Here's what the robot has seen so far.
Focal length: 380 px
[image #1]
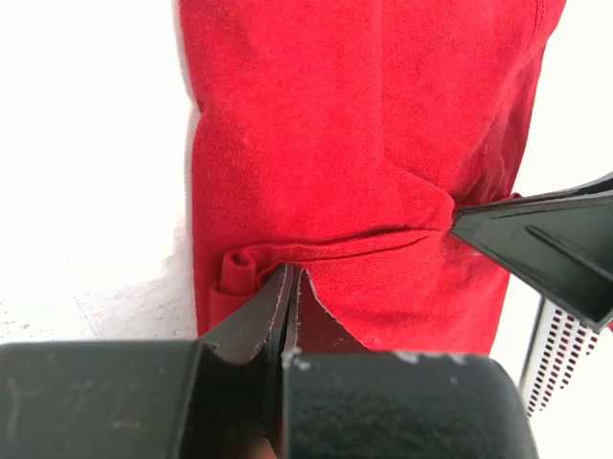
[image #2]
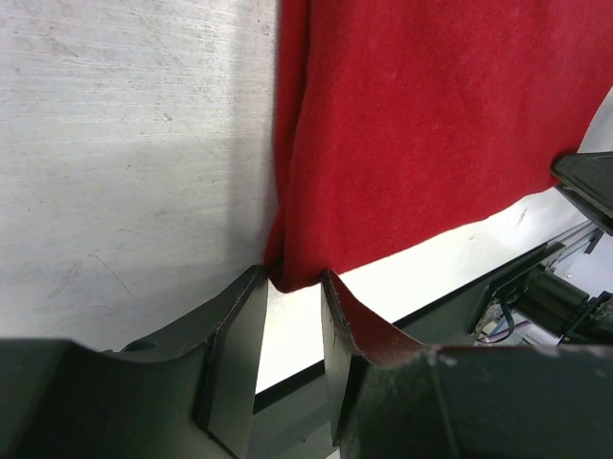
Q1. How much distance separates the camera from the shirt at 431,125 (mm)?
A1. 168 millimetres

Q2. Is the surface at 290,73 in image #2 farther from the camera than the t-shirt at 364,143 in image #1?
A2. no

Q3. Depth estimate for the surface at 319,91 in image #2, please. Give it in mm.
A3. 120 millimetres

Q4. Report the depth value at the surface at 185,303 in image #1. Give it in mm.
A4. 133 millimetres

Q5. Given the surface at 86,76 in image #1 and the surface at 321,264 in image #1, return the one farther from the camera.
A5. the surface at 321,264 in image #1

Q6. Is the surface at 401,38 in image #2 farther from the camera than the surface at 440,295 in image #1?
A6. no

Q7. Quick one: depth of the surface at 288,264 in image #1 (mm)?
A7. 144 millimetres

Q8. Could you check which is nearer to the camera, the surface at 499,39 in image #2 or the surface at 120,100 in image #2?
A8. the surface at 120,100 in image #2

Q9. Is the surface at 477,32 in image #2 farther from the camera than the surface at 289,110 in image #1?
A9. yes

